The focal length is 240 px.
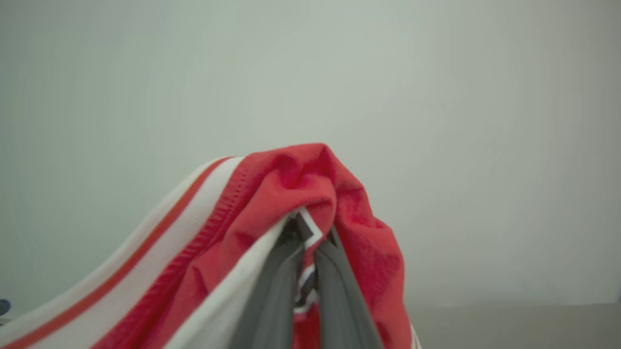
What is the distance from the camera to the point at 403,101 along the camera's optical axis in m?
0.650

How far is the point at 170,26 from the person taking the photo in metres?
0.592

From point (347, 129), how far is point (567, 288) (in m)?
0.967

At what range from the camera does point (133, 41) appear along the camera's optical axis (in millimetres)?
592

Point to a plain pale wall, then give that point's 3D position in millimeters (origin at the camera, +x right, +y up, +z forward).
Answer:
(437, 97), at (357, 269, 650)

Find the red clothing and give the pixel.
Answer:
(291, 179)

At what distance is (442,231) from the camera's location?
0.720 meters

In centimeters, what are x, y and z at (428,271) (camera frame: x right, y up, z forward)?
(37.7, -24.9, 74.3)

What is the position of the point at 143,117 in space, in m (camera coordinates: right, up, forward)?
(-0.448, 0.205, 0.625)

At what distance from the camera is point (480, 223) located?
28.34 inches

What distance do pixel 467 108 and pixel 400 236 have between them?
1.366 ft

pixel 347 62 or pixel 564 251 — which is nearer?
pixel 347 62

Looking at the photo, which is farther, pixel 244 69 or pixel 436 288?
pixel 436 288

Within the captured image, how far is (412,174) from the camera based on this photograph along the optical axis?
0.688 metres

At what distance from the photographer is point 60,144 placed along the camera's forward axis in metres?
0.620

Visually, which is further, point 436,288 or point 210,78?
point 436,288

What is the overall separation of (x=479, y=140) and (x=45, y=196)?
1257 millimetres

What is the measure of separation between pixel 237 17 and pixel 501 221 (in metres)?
0.965

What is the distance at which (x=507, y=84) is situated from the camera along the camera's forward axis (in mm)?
645
